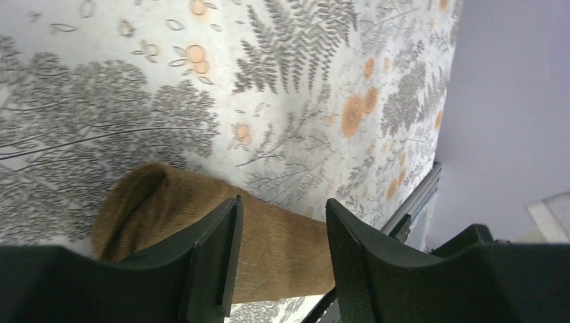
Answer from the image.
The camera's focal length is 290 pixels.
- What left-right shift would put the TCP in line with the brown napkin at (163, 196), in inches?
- 2.6 in to the left.
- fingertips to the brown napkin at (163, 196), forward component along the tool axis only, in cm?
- 0.8 cm.
